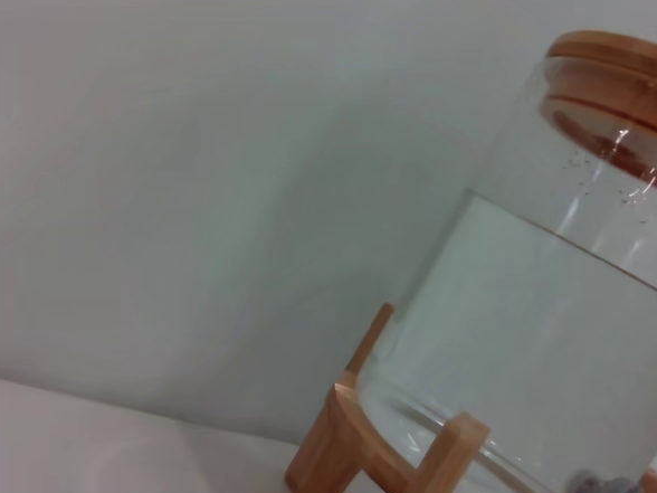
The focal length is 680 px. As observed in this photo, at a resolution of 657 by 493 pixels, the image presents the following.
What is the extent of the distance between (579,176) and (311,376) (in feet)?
0.83

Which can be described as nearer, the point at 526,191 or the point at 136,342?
the point at 526,191

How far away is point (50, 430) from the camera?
1.203 feet

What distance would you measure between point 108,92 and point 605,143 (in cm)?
25.7

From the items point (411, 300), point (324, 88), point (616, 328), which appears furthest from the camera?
point (324, 88)

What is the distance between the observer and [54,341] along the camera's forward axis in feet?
1.34

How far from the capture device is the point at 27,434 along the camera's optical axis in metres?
0.35

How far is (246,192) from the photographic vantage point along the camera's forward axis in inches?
16.62

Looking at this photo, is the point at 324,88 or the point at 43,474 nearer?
the point at 43,474

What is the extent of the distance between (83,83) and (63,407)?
184mm

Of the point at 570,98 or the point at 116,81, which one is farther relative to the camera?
the point at 116,81

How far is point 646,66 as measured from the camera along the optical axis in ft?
0.93

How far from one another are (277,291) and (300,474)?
11.6 centimetres

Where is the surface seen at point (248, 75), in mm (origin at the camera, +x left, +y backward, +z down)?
(47, -399, -100)

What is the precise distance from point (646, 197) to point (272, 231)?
0.23 metres

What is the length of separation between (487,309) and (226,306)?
19.1 centimetres

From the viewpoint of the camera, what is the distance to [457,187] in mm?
466

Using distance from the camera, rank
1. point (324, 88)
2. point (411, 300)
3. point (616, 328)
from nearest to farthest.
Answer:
point (616, 328) → point (411, 300) → point (324, 88)

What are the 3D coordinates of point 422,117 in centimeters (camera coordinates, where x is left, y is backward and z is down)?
(-6.1, -44.1, -8.3)

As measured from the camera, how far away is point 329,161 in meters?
0.43

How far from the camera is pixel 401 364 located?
0.34 m

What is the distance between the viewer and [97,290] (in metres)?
0.41

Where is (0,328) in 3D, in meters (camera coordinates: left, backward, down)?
(0.188, -0.394, 0.047)
